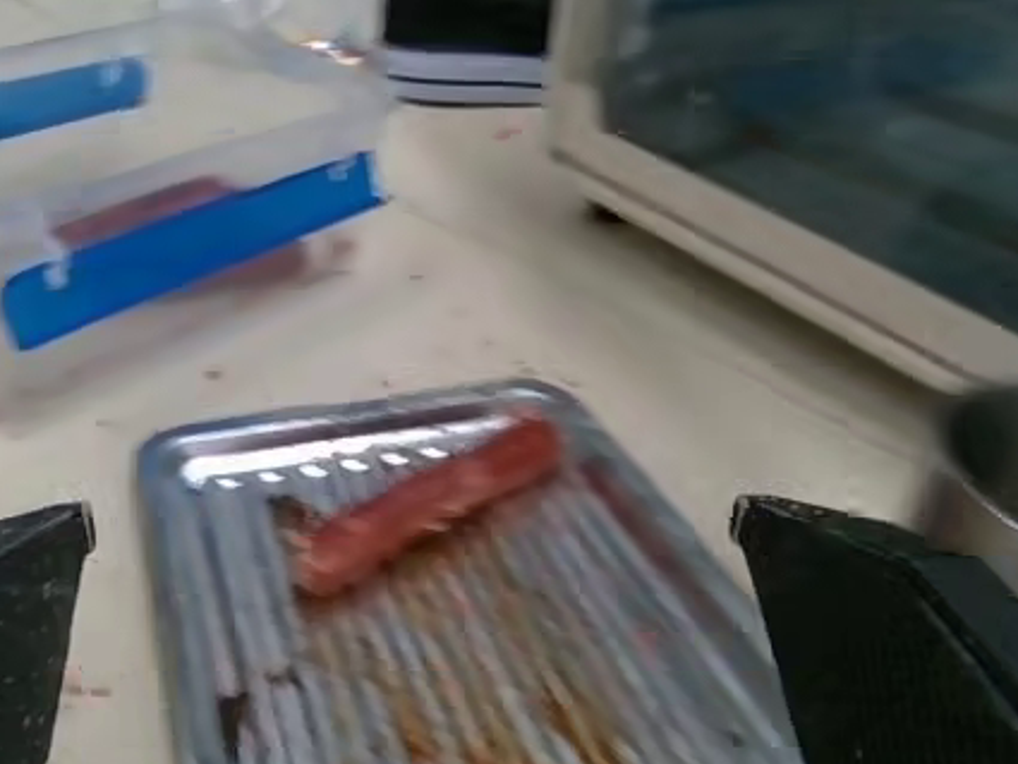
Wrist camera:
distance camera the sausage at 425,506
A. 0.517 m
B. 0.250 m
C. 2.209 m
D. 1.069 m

B

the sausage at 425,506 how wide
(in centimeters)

1.6 cm.

